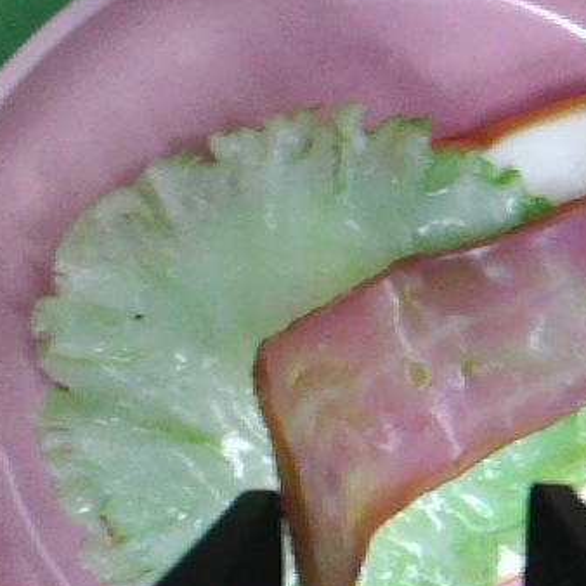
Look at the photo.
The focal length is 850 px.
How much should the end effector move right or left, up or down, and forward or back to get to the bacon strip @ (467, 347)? Right: 0.5 inches, up: 0.4 inches, forward: 2.0 inches
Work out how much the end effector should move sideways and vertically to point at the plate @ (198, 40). Left: 1.4 inches, up: 2.6 inches
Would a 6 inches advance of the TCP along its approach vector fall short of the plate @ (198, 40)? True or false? False
